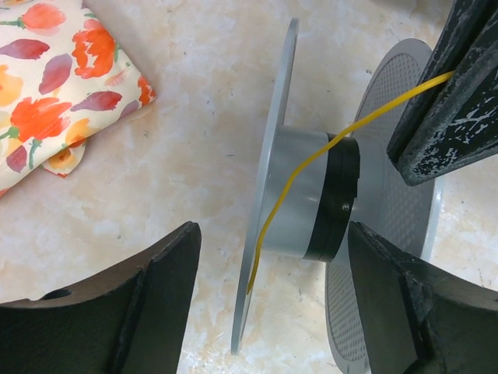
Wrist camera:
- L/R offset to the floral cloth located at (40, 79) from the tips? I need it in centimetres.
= 18.5 to the left
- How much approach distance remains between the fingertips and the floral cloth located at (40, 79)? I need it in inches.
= 6.0
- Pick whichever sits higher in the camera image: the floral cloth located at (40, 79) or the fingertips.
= the floral cloth located at (40, 79)
